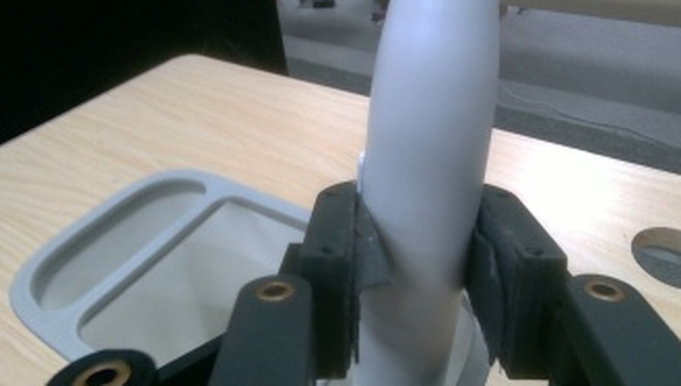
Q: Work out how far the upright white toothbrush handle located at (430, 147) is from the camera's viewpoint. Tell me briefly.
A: The upright white toothbrush handle located at (430, 147) is at a depth of 81 mm.
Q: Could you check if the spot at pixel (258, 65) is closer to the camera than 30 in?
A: no
